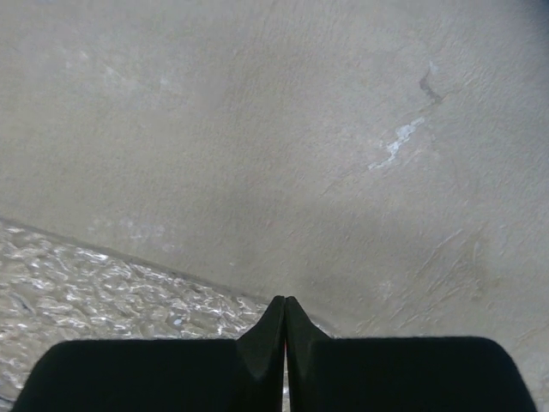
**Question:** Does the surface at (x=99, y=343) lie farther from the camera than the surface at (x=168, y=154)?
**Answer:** No

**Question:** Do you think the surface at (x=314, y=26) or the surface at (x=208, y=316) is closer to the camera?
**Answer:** The surface at (x=314, y=26), it seems.

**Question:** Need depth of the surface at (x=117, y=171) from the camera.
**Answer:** Somewhere near 0.161 metres.

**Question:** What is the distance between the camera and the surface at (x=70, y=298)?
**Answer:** I'd say 0.175 metres.

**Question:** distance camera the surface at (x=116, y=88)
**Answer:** Looks like 0.153 metres.

